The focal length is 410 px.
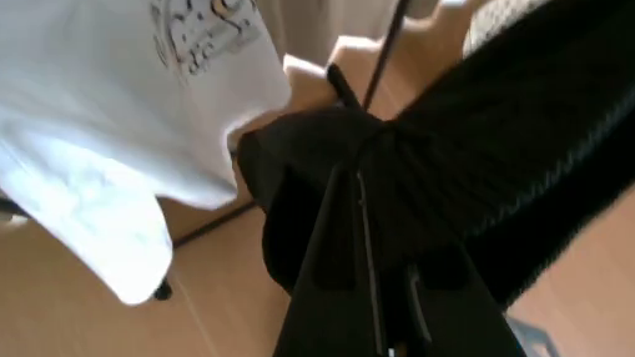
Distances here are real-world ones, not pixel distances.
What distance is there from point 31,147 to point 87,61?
8.3 centimetres

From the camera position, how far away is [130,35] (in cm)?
36.0

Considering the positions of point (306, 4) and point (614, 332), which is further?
point (614, 332)

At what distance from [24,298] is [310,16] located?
3.605 feet

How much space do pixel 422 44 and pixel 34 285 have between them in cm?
138.9

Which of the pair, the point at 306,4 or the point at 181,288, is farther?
the point at 181,288

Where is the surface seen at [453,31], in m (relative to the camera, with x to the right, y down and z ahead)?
(0.471, -0.510, 1.391)

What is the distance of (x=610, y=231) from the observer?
123.9 cm

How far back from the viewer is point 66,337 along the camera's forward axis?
3.764 ft

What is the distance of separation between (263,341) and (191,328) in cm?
20.5

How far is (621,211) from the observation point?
125.7 cm

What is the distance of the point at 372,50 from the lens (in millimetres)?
1361

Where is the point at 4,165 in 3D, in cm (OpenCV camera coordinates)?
(-18.0, -0.7, 24.4)

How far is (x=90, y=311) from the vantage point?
1163 mm

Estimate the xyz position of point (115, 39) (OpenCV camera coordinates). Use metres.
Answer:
(-0.162, -0.112, 0.337)

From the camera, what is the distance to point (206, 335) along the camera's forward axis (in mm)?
1155

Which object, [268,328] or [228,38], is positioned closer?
[228,38]

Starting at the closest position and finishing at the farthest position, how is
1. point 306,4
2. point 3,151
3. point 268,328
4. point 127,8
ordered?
point 3,151, point 127,8, point 306,4, point 268,328

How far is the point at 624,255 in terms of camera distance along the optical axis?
1221 millimetres

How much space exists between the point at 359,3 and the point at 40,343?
4.216ft

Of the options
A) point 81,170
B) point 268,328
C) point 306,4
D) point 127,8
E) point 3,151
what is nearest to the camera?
point 3,151

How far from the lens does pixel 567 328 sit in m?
1.168

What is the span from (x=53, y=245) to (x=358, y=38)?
110.6 cm
